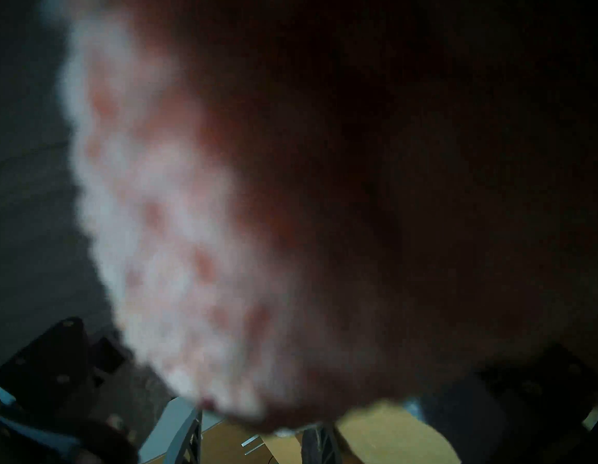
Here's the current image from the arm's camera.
**For pixel (69, 179) and pixel (159, 444), which is farther from the camera?**
pixel (159, 444)

**How far does pixel (62, 197) sit from pixel (159, 444)? Say it as you would aloud.**
one hundred thirteen centimetres

**which is deeper pixel (65, 168) or pixel (167, 428)**
pixel (167, 428)

**how far apart pixel (186, 439) and pixel (167, 428)
Say it as you would aloud.**
one hundred thirty-one centimetres

